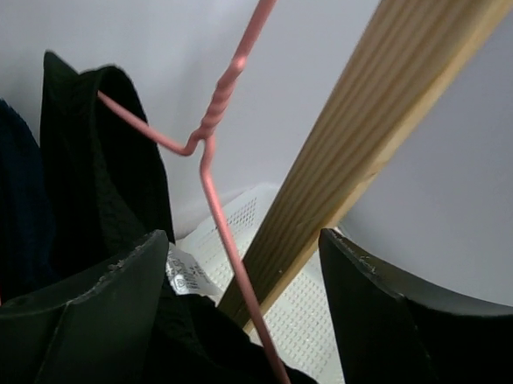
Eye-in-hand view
viewer distance to the black shorts at (94,178):
18 cm
L/R of the black shorts at (94,178) w.r.t. gripper:
Left
